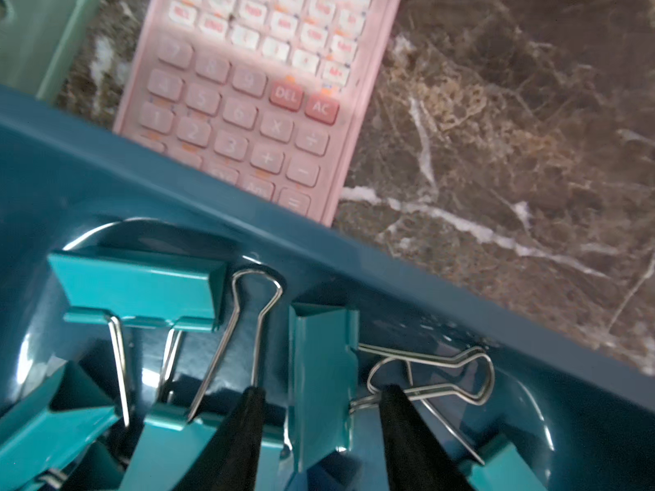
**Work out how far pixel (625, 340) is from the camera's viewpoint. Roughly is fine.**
Around 0.13 m.

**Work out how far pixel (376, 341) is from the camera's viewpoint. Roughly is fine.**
Around 0.11 m.

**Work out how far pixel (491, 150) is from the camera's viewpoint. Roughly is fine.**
Around 0.12 m.

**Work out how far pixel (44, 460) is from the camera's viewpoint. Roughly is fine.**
Around 0.09 m.

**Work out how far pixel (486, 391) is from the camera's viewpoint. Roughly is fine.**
Around 0.12 m.

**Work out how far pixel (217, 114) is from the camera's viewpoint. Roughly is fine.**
Around 0.09 m.

